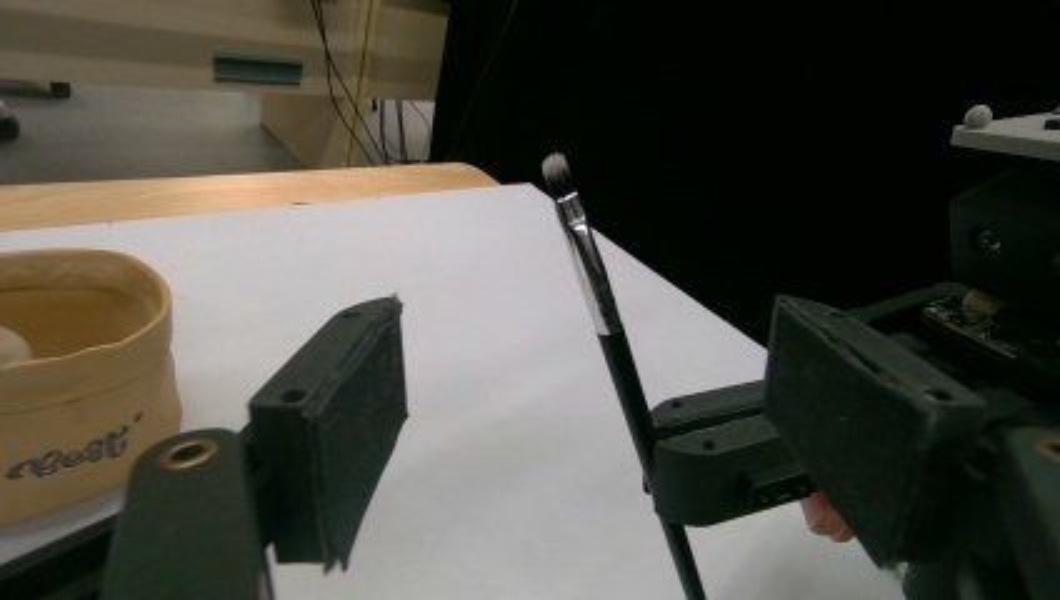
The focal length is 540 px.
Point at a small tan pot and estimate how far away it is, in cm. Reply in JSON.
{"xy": [76, 376], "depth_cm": 17.8}
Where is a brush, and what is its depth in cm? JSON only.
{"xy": [588, 263], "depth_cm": 10.4}
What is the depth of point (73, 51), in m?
1.09
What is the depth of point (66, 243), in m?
0.32
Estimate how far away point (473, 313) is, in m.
0.39
